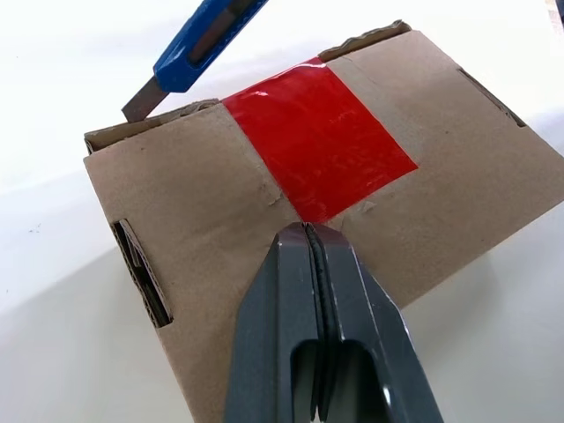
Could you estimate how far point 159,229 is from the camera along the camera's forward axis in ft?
0.34

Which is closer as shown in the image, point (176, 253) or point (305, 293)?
point (305, 293)

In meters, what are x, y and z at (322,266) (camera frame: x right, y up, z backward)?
(0.008, -0.011, -0.068)

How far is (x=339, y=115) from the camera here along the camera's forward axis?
130 mm

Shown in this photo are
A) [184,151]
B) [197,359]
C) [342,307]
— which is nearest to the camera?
[342,307]

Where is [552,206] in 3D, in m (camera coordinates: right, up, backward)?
(0.089, 0.002, -0.113)

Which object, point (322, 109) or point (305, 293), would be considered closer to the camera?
point (305, 293)

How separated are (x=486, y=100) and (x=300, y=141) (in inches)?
3.01

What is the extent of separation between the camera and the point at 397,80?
0.14 m

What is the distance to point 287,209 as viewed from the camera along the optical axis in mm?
109

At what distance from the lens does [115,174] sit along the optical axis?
4.48 inches

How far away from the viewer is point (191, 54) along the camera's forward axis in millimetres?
114

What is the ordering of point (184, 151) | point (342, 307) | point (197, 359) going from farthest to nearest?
1. point (184, 151)
2. point (197, 359)
3. point (342, 307)

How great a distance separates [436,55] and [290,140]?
0.08 m

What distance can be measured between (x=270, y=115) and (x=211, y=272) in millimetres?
63

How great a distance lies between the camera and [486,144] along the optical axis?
0.12 m

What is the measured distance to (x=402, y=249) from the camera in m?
0.10

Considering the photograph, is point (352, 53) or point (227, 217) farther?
point (352, 53)

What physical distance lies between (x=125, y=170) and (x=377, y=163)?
0.278 feet

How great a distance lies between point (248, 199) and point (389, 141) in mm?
55

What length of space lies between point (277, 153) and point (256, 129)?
1.3 centimetres

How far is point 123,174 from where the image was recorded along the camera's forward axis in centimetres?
11.4

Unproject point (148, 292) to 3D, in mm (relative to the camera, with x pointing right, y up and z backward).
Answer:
(-36, -22, -95)
